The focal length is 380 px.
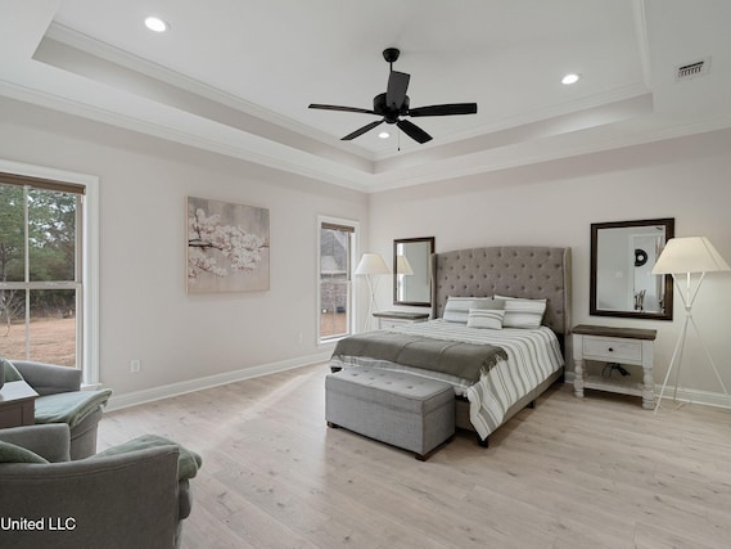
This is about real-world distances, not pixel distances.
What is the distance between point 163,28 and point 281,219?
2557 millimetres

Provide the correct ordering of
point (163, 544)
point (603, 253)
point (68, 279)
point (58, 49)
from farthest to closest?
point (603, 253) → point (68, 279) → point (58, 49) → point (163, 544)

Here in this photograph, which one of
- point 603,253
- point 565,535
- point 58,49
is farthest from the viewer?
point 603,253

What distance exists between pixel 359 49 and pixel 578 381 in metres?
3.72

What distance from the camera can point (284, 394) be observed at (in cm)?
405

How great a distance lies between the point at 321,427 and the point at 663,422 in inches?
115

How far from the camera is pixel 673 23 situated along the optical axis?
86.3 inches

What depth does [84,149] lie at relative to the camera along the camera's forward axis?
11.3 ft

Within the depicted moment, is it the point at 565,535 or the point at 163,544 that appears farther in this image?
the point at 565,535

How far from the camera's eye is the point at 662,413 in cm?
341

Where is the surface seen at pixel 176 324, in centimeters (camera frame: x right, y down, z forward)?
(-198, 52, 405)

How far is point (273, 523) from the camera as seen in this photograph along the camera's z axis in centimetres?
198

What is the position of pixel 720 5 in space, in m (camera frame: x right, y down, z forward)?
(1.94, -1.47, 2.04)

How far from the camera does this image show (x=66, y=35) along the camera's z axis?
2.76 metres

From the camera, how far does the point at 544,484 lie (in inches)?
90.6

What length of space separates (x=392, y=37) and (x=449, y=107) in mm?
655

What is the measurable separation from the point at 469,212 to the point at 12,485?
5.00 meters

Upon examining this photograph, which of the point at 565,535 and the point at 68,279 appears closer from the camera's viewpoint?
the point at 565,535

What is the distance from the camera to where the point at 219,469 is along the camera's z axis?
2513 mm

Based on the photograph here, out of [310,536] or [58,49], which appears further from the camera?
[58,49]

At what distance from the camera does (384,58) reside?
302 cm

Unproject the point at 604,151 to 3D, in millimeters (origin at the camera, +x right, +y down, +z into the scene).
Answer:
(2645, -1364, 4163)

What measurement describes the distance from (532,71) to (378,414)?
3100 mm
